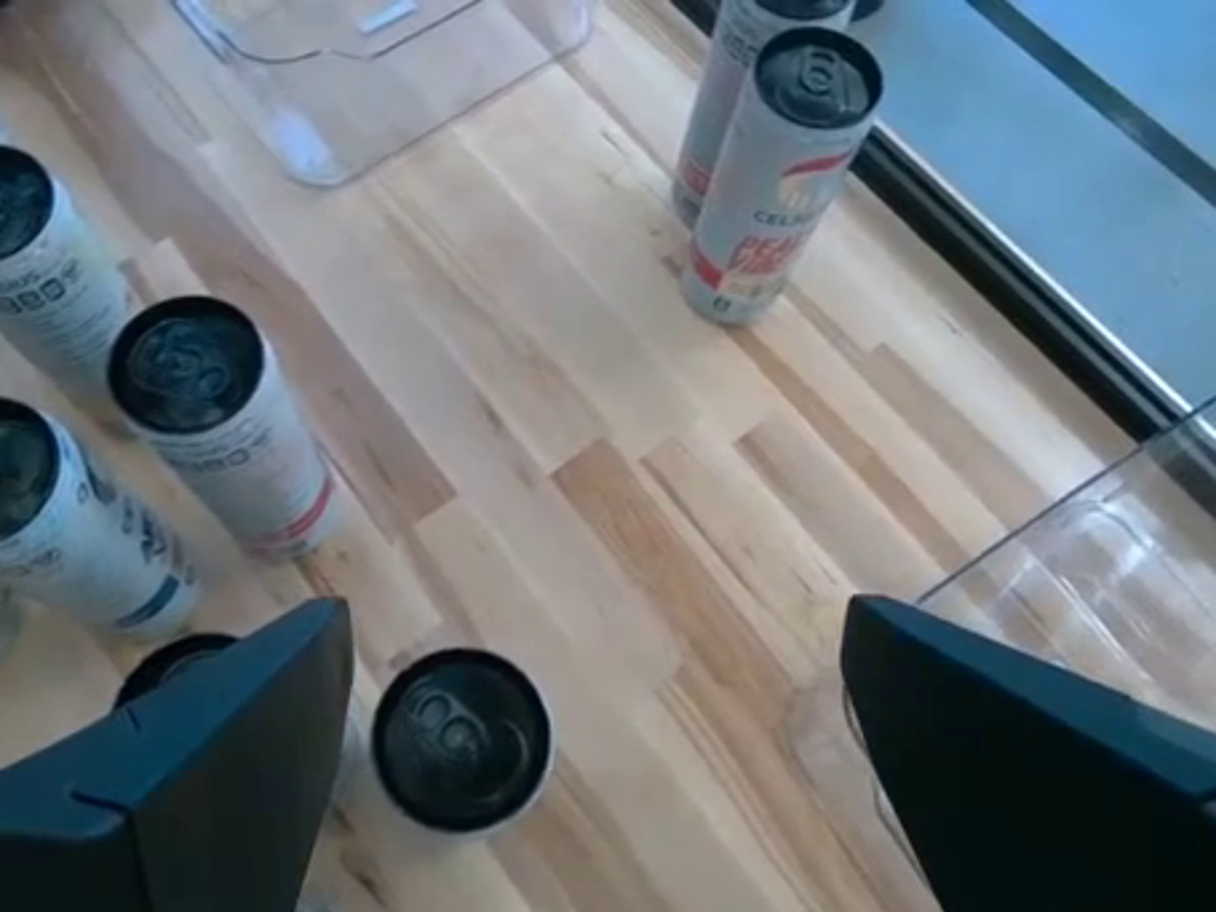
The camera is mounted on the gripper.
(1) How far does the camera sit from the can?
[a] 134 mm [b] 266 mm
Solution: [b]
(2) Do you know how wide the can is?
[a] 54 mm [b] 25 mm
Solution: [a]
